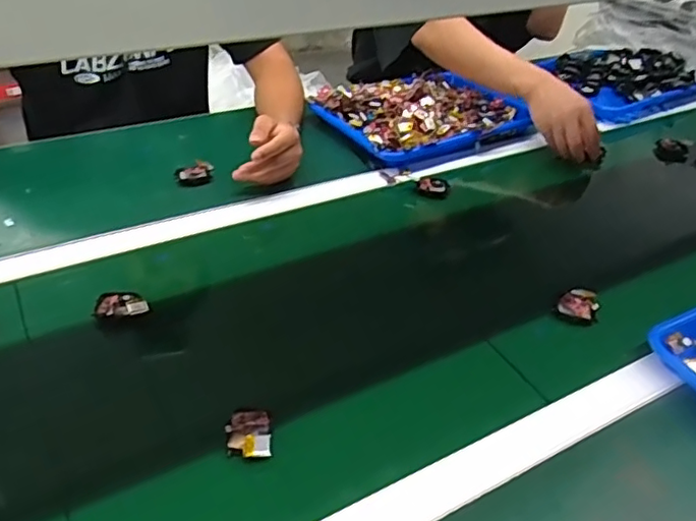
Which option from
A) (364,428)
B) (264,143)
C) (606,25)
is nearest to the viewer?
(364,428)

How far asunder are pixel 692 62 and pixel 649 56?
0.079 meters

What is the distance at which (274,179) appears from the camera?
825 millimetres

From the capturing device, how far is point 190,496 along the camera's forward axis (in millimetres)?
466

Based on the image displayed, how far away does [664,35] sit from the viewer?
122.1 cm

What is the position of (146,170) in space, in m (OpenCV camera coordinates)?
(-0.294, -0.131, 0.879)

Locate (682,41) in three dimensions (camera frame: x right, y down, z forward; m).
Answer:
(0.664, -0.436, 1.201)

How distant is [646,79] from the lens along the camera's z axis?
1.153 m

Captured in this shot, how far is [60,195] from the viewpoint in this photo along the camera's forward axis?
2.687 ft

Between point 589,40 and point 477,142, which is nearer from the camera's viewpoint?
point 477,142

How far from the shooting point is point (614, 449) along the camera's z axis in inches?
20.29

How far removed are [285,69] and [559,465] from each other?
2.467 feet

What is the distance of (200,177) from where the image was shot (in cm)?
82.9

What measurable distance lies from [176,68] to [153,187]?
330 mm

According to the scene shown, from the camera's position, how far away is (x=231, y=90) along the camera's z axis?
203.5 cm

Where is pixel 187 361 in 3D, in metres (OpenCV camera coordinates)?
(-0.372, 0.235, 1.404)

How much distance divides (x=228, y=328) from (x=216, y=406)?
0.637ft

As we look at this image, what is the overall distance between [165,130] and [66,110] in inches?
7.84

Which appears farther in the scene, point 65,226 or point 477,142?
point 477,142

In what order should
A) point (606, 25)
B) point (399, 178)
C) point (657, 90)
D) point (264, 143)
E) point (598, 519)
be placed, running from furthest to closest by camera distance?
point (606, 25) → point (657, 90) → point (399, 178) → point (264, 143) → point (598, 519)

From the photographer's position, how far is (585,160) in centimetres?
94.4

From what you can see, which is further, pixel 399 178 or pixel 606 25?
pixel 606 25

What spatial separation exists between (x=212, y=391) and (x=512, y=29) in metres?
1.117
